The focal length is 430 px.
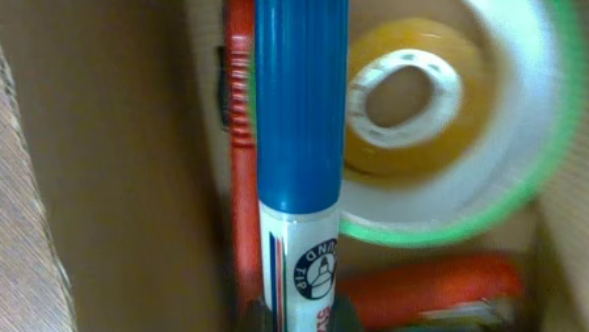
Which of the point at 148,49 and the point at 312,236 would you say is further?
the point at 148,49

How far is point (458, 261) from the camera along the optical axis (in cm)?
17.3

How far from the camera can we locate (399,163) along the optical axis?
6.25 inches

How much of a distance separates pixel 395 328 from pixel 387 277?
0.070ft

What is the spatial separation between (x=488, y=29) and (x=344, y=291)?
4.53 inches

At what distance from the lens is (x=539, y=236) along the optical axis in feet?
0.557

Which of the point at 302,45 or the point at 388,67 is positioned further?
the point at 388,67

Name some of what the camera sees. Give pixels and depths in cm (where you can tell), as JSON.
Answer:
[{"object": "green-edged tape roll", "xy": [513, 125]}, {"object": "blue cap", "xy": [299, 125], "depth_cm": 6.7}, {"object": "red marker", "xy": [239, 125], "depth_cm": 14.6}, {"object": "yellow roll", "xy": [378, 72], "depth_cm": 15.1}, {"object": "red pen", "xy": [430, 289], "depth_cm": 17.1}]

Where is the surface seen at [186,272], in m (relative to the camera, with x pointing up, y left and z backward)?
(-0.040, 0.041, -0.162)

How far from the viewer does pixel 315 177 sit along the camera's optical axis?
0.069 m

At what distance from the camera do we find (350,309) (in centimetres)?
8.6

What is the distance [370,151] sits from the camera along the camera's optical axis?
158 mm

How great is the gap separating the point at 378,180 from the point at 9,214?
0.546 ft

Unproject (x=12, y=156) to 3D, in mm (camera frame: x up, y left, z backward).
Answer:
(4, 124, -188)

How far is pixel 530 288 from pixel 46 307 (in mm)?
222

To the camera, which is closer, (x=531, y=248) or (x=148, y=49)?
(x=148, y=49)

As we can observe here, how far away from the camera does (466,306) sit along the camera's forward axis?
0.171 m

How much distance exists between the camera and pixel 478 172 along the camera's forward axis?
149mm
